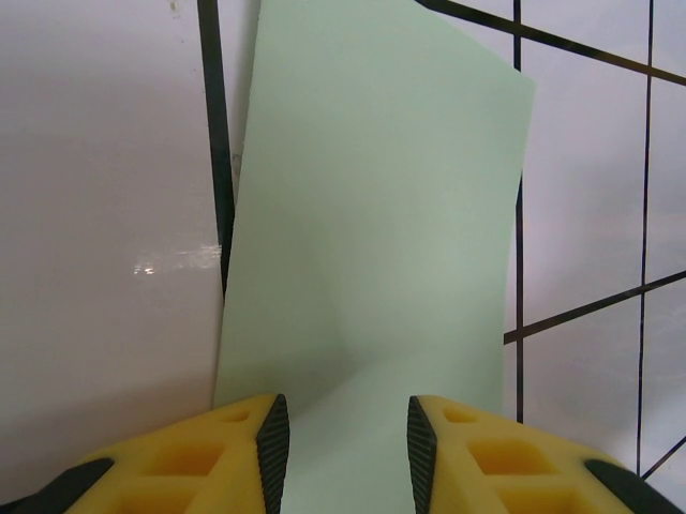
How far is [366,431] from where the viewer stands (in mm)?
110

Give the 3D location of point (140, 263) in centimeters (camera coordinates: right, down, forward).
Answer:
(-3.7, 0.1, 7.8)

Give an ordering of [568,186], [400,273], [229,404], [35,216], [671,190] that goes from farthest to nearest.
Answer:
1. [671,190]
2. [568,186]
3. [400,273]
4. [229,404]
5. [35,216]

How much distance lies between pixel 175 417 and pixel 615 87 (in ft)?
0.653

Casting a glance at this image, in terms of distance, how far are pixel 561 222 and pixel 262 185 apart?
11.9cm

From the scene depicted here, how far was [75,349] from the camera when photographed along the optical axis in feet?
0.239

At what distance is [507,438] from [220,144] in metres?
0.076

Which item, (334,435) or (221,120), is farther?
(334,435)

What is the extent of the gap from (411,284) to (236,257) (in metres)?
0.050

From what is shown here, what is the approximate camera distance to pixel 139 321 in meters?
0.078

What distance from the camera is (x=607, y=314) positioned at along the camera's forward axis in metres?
0.182

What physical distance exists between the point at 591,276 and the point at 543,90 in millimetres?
78

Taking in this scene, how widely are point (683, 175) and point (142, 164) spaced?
0.851ft

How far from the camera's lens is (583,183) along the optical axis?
0.535 ft

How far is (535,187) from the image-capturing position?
0.145m

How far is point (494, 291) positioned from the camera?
136 millimetres

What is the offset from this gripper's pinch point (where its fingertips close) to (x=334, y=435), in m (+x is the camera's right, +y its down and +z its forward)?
(-0.003, 0.009, 0.011)

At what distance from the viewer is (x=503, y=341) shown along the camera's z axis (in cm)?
14.1

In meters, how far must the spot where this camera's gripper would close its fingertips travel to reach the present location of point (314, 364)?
0.014

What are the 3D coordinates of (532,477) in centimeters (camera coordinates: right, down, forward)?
(2.7, 3.1, 6.0)

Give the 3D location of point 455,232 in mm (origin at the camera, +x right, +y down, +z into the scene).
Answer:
(33, -8, 124)

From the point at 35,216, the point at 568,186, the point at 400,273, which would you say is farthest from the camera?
the point at 568,186

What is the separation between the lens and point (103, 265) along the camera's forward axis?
74mm

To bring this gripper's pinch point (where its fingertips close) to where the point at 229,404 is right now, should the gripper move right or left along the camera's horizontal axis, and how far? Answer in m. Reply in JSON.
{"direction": "left", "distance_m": 0.025}

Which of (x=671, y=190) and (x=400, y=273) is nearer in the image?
(x=400, y=273)

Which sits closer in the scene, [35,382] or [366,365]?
[35,382]

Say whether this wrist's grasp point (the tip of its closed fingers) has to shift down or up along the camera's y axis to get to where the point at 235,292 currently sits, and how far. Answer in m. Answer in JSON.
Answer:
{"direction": "up", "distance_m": 0.027}
